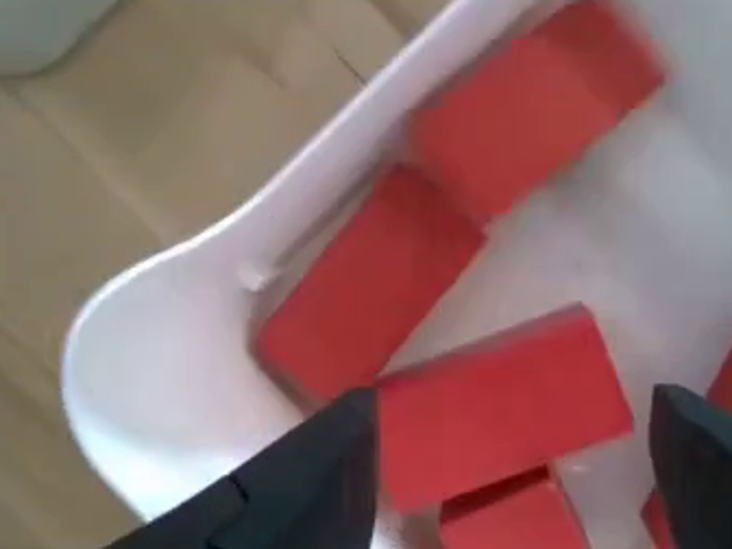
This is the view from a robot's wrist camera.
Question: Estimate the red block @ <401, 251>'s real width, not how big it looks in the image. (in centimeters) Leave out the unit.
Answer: 2.9

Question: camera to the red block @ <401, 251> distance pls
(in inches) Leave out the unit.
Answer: 7.0

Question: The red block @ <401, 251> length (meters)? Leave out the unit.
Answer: 0.060

